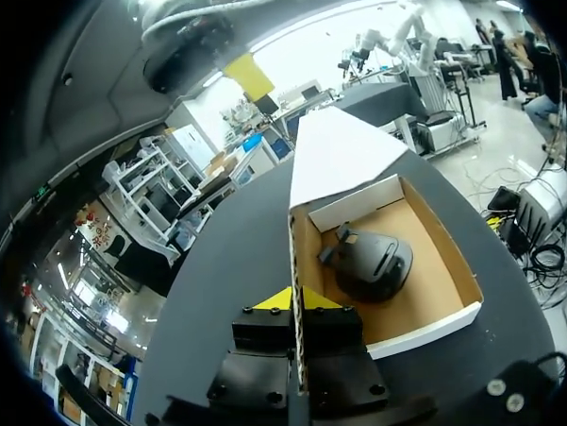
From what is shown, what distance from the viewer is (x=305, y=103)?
3.73 m

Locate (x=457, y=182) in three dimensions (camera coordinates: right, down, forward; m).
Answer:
(1.208, -0.227, 0.987)

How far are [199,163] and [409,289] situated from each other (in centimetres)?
408.5

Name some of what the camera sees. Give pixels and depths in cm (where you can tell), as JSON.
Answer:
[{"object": "box", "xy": [429, 312], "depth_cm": 12.9}, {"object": "phone stand", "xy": [368, 262], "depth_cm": 18.9}, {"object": "lid", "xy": [340, 156]}]

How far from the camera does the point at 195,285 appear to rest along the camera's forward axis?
43.3 cm

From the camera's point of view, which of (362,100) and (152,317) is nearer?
(362,100)

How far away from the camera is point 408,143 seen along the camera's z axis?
110.6cm

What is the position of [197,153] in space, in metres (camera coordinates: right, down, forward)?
(-1.780, -1.228, 3.710)

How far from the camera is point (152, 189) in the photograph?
257.3 centimetres

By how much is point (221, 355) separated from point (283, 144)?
13.492 feet

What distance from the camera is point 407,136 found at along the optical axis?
3.559 feet

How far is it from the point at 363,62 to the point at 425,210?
137.5cm

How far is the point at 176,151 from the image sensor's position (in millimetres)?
3384

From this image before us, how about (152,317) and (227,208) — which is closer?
(227,208)

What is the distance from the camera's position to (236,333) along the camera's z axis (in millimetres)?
69

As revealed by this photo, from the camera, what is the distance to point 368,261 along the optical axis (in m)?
0.19

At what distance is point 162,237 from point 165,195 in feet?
2.31

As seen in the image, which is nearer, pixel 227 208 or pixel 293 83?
pixel 227 208
